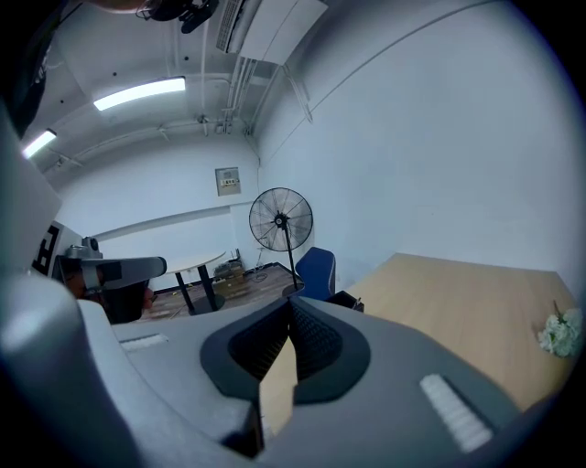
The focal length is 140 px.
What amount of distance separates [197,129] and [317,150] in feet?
8.206

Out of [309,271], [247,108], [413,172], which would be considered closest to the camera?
[413,172]

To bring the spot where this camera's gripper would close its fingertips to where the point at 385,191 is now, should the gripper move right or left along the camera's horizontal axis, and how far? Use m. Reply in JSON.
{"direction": "right", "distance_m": 0.643}

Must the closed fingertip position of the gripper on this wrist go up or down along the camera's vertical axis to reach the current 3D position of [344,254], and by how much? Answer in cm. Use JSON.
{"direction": "down", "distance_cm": 17.1}

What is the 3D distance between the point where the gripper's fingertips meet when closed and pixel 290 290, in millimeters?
1872

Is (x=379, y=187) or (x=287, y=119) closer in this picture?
(x=379, y=187)

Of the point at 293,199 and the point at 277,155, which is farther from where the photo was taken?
the point at 277,155

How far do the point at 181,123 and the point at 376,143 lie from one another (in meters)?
2.889

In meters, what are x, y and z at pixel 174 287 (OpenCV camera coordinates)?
(-2.281, 1.120, 2.154)

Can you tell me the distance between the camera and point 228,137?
2.402 metres

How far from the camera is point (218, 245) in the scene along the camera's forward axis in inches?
99.34

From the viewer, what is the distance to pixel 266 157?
2.351 metres

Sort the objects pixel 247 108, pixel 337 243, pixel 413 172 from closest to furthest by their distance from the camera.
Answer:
pixel 413 172, pixel 337 243, pixel 247 108

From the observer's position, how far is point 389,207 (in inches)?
31.62

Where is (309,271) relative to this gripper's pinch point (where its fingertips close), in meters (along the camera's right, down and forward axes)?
(0.159, 0.260, 0.941)

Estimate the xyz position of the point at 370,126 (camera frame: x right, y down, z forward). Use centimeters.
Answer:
(55.7, -72.7, 75.2)

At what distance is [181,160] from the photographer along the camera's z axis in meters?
2.052

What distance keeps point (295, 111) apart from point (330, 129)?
2.283 ft

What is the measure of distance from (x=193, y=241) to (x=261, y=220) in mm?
1632

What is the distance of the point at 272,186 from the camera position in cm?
238.6

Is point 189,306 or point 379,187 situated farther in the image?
point 189,306

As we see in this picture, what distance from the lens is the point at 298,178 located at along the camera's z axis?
167.1cm

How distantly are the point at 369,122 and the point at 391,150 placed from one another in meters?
0.268

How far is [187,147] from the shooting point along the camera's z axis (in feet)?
6.784

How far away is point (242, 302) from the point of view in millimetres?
1761

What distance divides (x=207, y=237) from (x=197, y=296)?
43.12 inches

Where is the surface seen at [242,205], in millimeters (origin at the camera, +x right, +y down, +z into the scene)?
(-959, -512, 2664)
